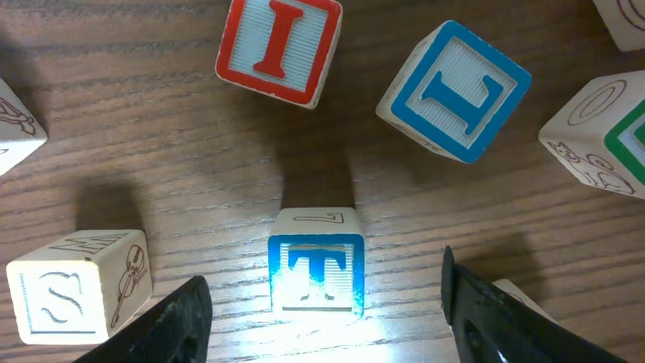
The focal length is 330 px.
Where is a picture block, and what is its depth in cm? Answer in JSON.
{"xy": [592, 135], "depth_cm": 9.7}
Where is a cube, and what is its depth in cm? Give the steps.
Position in the image: (280, 31)
Endpoints: (225, 25), (331, 57)
Apparent span = √((331 − 225)² + (57 − 25)²) = 111 px
Real span ≈ 3.0 cm
Distance = focal length × real span ÷ apparent span = 330 × 3.0 ÷ 111 = 8.9 cm
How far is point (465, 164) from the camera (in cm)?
12.5
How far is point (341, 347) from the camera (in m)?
0.141
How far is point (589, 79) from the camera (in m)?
0.119
